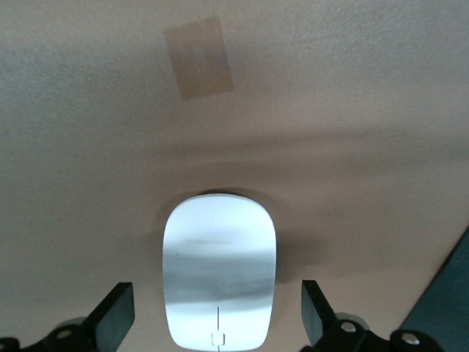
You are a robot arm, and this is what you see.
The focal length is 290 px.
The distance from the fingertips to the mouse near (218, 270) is 15 mm.
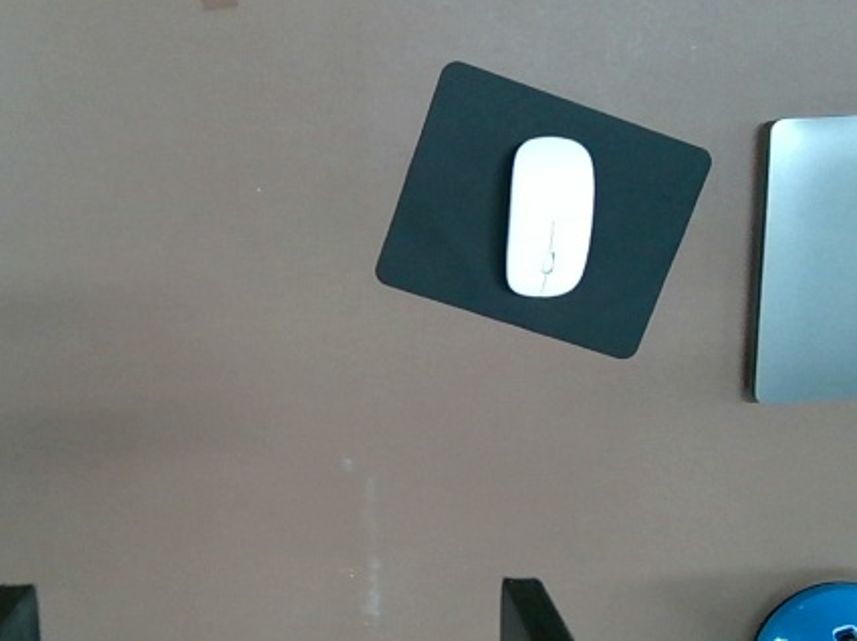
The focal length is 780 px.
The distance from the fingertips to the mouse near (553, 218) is 439 mm.
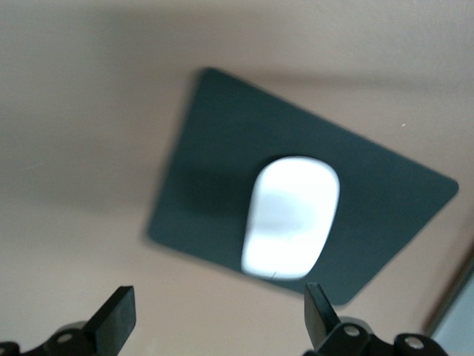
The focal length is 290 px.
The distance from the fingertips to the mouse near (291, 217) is 83 mm.
